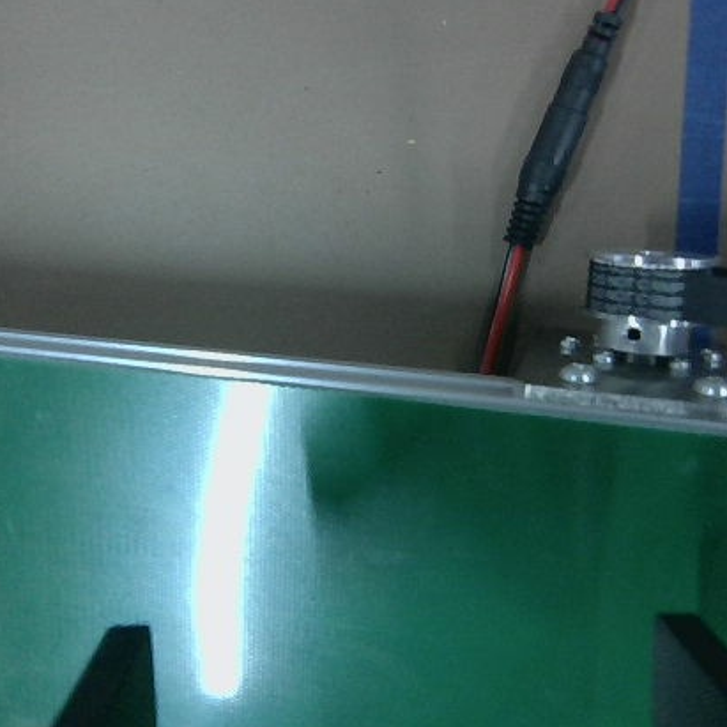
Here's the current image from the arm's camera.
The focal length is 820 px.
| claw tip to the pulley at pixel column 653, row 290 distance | 3.4 inches |
